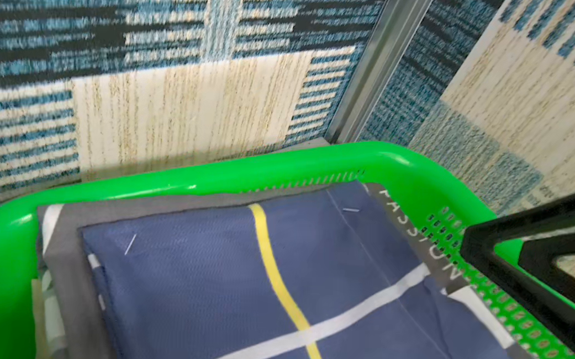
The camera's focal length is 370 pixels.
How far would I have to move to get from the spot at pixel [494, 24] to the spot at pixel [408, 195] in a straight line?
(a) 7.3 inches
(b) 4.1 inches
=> a
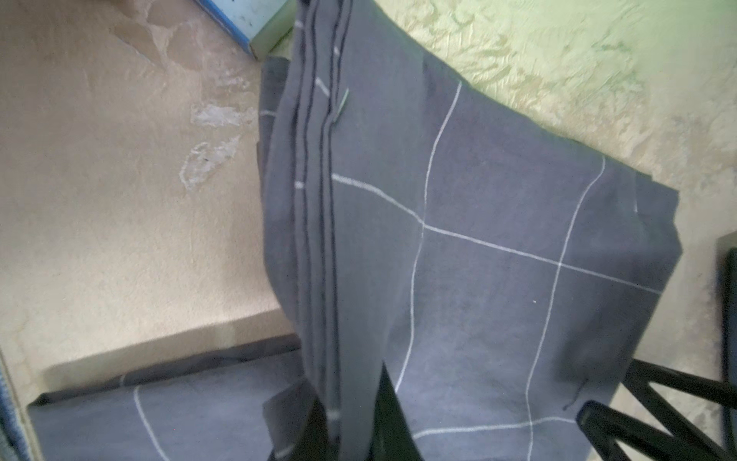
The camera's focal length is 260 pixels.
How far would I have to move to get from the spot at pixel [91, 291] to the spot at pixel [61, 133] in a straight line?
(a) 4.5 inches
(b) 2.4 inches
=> b
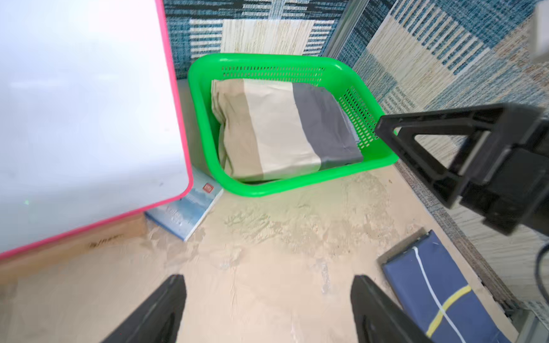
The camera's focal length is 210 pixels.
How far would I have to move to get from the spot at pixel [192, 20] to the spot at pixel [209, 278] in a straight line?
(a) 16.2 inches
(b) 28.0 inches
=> a
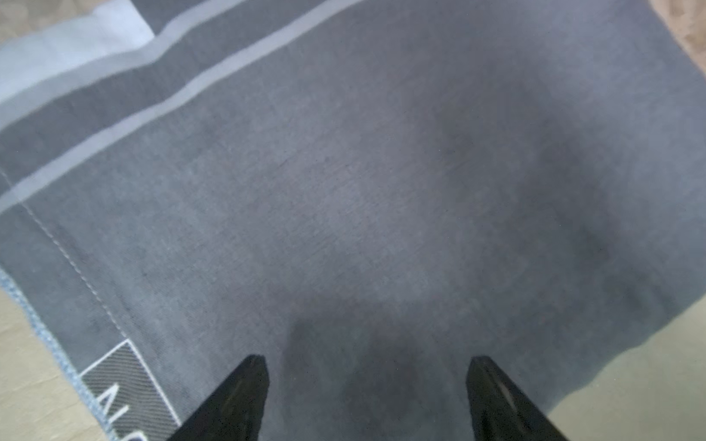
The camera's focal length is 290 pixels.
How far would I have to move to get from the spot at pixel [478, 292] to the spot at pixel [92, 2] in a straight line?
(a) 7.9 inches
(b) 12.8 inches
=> a
